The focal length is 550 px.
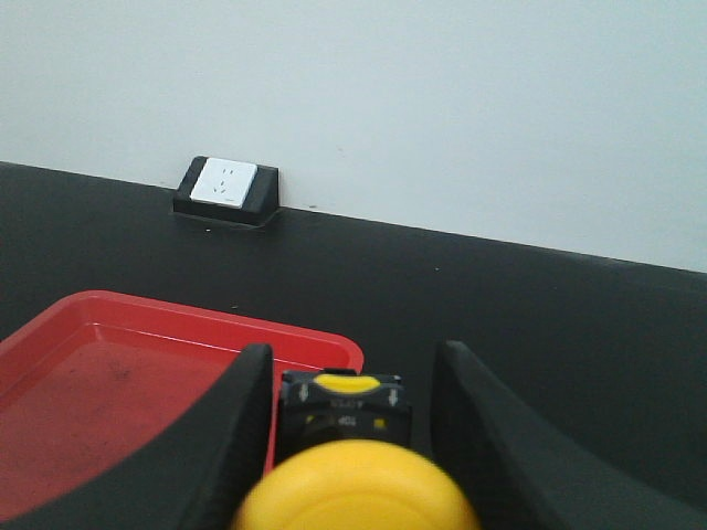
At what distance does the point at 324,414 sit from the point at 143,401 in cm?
45.7

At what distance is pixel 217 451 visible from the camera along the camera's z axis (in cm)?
7.6

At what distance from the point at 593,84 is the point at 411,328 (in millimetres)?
418

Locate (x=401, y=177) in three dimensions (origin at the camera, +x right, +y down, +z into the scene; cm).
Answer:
(7.7, -11.0, 86.1)

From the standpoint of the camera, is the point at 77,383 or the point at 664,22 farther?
the point at 664,22

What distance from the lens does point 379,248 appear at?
81.2cm

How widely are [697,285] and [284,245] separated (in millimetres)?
590

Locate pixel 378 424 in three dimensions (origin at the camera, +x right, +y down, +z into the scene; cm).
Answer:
(0.5, 3.3, 10.1)

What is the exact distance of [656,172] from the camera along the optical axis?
0.773 meters

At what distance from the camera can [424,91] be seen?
0.794 m

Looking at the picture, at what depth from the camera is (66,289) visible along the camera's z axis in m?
0.660

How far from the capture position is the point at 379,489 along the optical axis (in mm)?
80

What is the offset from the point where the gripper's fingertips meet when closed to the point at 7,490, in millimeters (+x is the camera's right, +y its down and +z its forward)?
(-259, 153, 291)

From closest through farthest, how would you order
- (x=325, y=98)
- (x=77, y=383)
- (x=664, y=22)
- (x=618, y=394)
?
1. (x=77, y=383)
2. (x=618, y=394)
3. (x=664, y=22)
4. (x=325, y=98)

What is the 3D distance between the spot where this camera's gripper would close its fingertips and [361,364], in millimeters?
417

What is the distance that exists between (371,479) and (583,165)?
796 millimetres

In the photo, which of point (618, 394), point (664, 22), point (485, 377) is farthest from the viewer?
point (664, 22)

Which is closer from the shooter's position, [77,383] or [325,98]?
[77,383]

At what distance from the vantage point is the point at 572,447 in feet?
0.262

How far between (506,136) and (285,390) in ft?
2.476

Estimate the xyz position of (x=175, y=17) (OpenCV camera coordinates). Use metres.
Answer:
(-0.269, -0.348, 0.833)

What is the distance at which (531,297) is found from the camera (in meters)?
0.717

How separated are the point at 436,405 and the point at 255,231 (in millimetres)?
744

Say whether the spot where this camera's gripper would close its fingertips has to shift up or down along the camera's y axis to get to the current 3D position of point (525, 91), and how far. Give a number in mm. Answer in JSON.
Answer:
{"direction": "up", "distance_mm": 247}

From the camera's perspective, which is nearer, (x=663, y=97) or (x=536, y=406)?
(x=536, y=406)

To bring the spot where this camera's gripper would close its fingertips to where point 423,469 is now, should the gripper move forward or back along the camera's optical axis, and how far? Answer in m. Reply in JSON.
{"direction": "back", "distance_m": 0.035}

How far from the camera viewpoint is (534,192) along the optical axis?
82.4cm
